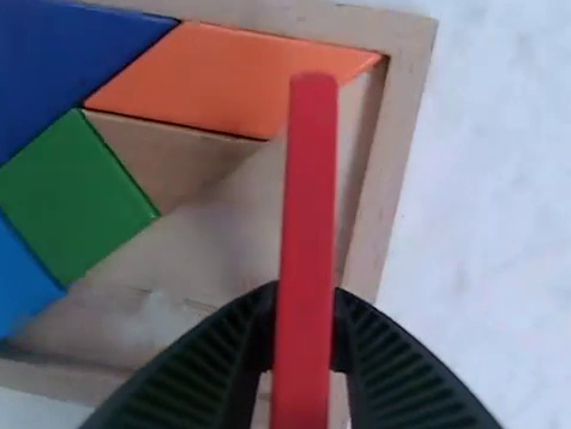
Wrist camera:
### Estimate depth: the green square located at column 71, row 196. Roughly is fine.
Roughly 17 cm from the viewpoint.

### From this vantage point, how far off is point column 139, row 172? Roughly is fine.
It's roughly 16 cm from the lens.

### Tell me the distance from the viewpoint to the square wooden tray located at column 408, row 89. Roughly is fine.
About 14 cm.

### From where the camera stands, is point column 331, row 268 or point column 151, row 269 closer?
Should be point column 331, row 268.

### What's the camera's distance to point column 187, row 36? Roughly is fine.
15 cm or so.

